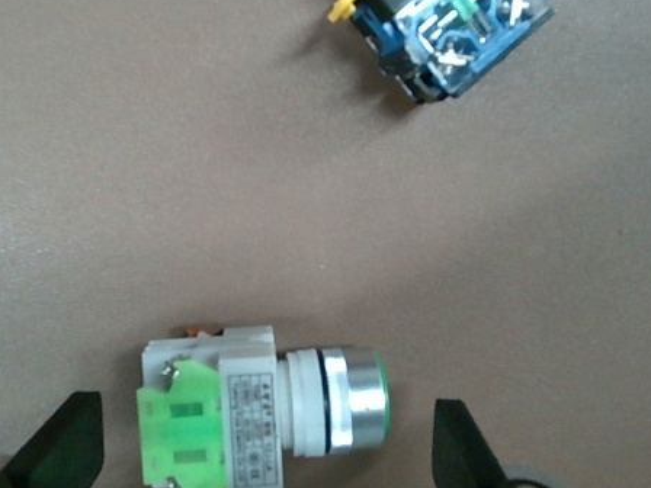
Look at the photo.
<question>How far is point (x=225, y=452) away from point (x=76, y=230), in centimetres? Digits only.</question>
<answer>7.2</answer>
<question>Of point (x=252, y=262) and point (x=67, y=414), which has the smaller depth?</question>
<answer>point (x=67, y=414)</answer>
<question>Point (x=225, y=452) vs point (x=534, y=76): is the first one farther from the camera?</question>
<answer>nope</answer>
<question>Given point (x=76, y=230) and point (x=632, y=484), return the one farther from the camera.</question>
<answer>point (x=632, y=484)</answer>
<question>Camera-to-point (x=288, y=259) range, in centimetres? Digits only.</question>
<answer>16.0</answer>
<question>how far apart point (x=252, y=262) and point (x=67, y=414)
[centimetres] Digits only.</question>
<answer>6.0</answer>
